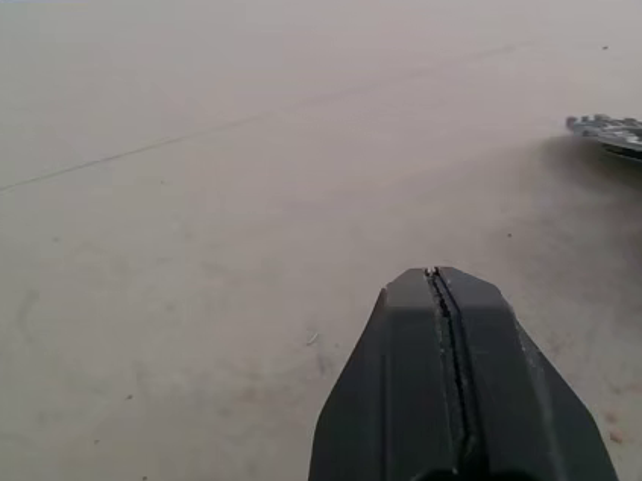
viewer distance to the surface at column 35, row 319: 0.202 meters
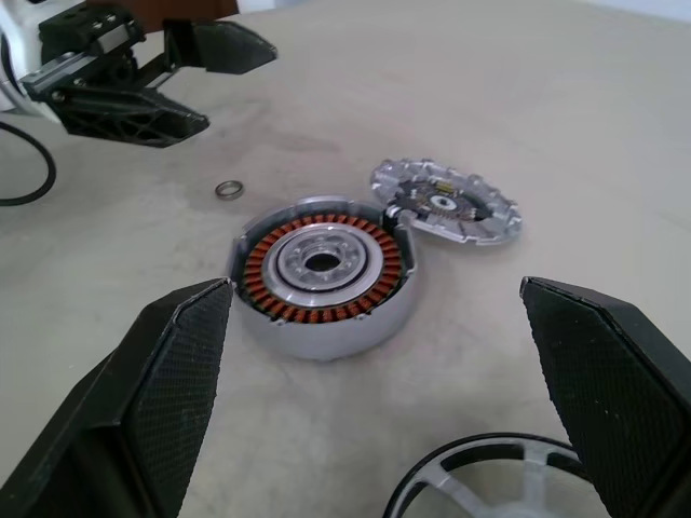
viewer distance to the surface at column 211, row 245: 0.253 meters
